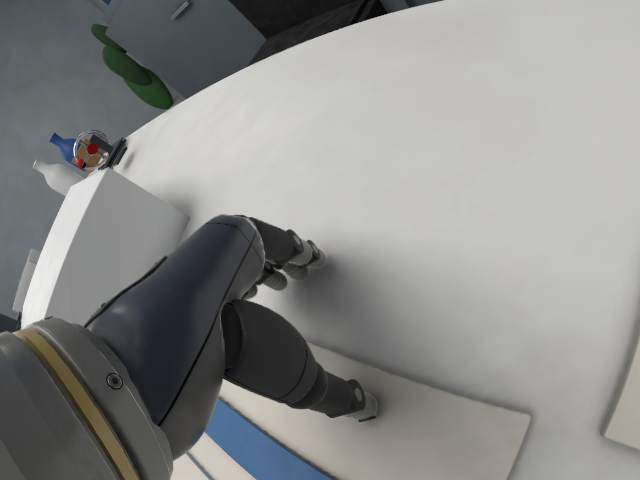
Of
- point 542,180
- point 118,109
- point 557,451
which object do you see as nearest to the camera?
point 557,451

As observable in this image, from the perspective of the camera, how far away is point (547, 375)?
0.12 m

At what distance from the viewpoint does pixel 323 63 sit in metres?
0.38

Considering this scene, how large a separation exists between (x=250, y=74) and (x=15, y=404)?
59.5 cm

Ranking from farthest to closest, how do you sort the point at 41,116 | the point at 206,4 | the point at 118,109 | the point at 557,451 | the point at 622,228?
the point at 118,109
the point at 41,116
the point at 206,4
the point at 622,228
the point at 557,451

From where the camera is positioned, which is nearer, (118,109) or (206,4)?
(206,4)

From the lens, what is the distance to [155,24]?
126.9 cm

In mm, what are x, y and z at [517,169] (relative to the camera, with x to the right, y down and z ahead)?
(126, -45, 175)

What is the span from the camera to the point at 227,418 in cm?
21.0

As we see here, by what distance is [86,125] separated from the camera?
114.49 inches

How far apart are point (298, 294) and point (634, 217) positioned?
23.2 cm

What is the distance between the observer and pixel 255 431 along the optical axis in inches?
7.55

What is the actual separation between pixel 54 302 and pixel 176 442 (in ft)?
1.09

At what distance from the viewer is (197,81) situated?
5.584ft

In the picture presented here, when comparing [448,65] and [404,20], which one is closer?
[448,65]

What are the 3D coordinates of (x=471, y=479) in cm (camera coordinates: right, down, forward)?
(7.4, 11.7, 11.4)

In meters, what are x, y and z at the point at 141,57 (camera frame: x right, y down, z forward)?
(-1.123, -1.148, 1.575)

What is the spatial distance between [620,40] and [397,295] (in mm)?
293

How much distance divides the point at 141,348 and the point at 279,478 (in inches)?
6.41

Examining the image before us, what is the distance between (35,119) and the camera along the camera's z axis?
240.5cm

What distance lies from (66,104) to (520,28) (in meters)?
4.19

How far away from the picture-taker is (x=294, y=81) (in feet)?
1.31

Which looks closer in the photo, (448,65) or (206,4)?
(448,65)
